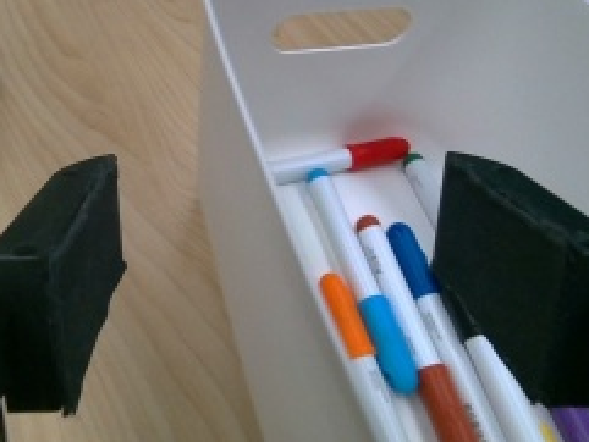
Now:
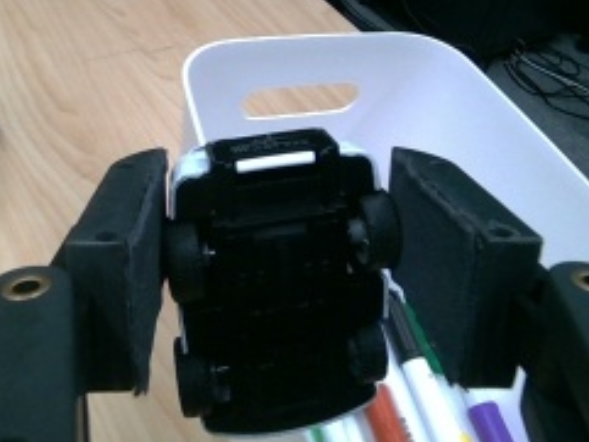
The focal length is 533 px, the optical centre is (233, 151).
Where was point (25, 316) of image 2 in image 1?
on the gripper
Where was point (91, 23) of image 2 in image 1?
out of view
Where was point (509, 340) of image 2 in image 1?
on the gripper
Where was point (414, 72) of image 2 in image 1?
out of view
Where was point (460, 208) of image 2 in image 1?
on the gripper
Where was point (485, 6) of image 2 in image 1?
out of view
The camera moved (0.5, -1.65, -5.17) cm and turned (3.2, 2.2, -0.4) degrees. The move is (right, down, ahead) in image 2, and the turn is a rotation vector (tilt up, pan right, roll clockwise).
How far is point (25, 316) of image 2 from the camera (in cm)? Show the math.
Same point in image 1: it moves with the camera, so can't triangulate
Depth ≈ 6.0 cm
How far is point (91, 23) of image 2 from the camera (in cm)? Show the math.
Same point in image 1: out of view, so can't triangulate
Depth ≈ 54.7 cm
